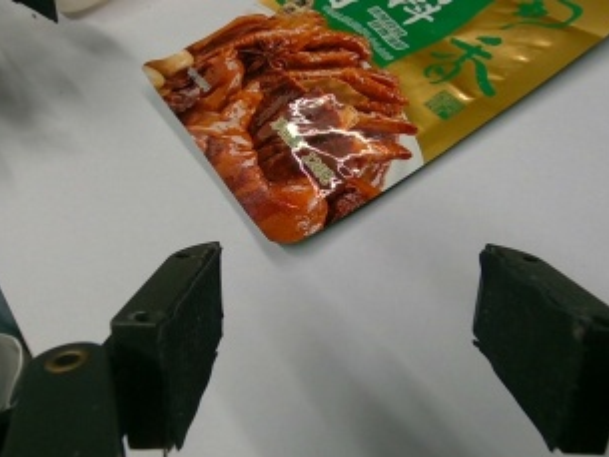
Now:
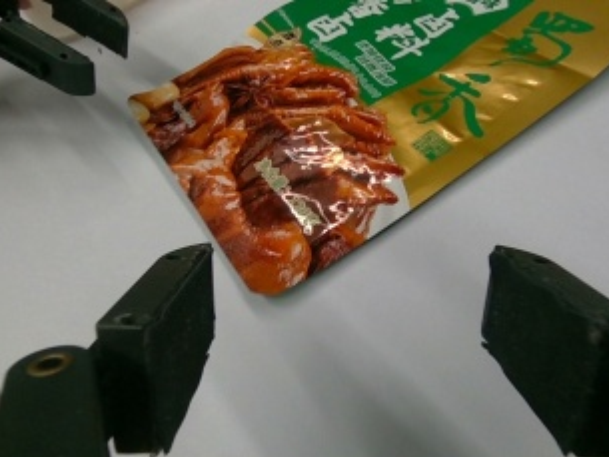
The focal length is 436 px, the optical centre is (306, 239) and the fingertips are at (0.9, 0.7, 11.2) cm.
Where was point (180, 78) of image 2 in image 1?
[194, 46]
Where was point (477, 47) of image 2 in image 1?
[488, 11]
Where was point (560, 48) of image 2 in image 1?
[570, 11]
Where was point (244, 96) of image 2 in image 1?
[258, 60]
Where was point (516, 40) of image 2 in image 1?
[527, 4]
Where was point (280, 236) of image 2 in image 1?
[297, 190]
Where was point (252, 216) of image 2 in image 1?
[269, 172]
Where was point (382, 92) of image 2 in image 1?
[394, 55]
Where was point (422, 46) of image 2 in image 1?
[433, 12]
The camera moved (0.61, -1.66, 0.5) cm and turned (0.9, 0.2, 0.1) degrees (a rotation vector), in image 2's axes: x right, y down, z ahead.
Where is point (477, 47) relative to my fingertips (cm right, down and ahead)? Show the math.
In image 1: (488, 11)
Lens distortion: small
Without the rotation = (488, 11) rotated by (-0.9, -0.2, -0.1) degrees = (484, 20)
Shift in y = 20 − 47 = -27 px
Pixels from centre = 20 − 239 = -219 px
Depth = (focal length × move down − pixels from centre × move ahead) / shift = (436 × (-1.66) − (-219) × 0.5) / (-27) = (-723.76 − (-109.5)) / (-27) = -614.26 / (-27) = 22.8 cm
Right of the camera = (x − centre x) × depth / focal length = (477 − 306) × 22.8 / 436 = 8.9 cm
Down from the camera = (y − centre y) × depth / focal length = (47 − 239) × 22.8 / 436 = -10.0 cm
From the fingertips = (right, down, depth) − fingertips = (8.9, -10.0, 22.8) − (0.9, 0.7, 11.2) = (8.0, -10.7, 11.6) cm
Between the fingers? no
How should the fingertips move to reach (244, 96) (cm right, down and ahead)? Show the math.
In image 1: (258, 60)
Lens distortion: small
Without the rotation = (258, 60) rotated by (-0.9, -0.2, -0.1) degrees = (256, 68)
Shift in y = 68 − 96 = -28 px
Pixels from centre = 68 − 239 = -171 px
Depth = (focal length × move down − pixels from centre × move ahead) / shift = (436 × (-1.66) − (-171) × 0.5) / (-28) = (-723.76 − (-85.5)) / (-28) = -638.26 / (-28) = 22.8 cm
Right of the camera = (x − centre x) × depth / focal length = (244 − 306) × 22.8 / 436 = -3.2 cm
Down from the camera = (y − centre y) × depth / focal length = (96 − 239) × 22.8 / 436 = -7.5 cm
From the fingertips = (right, down, depth) − fingertips = (-3.2, -7.5, 22.8) − (0.9, 0.7, 11.2) = (-4.1, -8.2, 11.6) cm
Between the fingers? no
